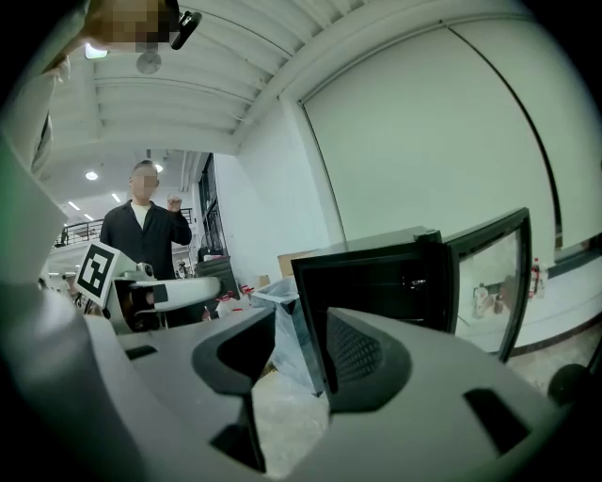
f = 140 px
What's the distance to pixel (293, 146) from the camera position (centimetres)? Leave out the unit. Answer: 116.4
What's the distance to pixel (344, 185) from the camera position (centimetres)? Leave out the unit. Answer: 111.3
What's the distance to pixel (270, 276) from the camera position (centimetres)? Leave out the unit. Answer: 171.9
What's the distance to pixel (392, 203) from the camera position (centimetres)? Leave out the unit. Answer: 88.6
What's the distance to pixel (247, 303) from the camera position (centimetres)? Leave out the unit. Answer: 128.6
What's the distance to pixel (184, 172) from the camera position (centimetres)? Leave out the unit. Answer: 454.9
